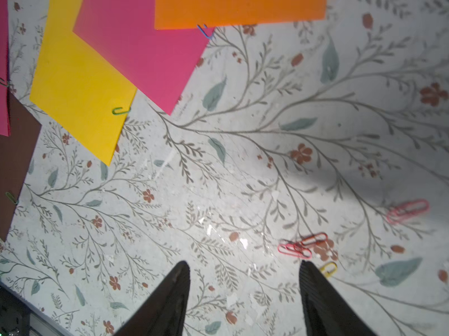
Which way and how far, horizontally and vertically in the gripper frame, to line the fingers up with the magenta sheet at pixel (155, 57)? left 90mm and up 93mm
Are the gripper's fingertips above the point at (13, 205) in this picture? no
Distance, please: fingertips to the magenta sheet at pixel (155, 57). 192mm
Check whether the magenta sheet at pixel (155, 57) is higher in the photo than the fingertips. yes
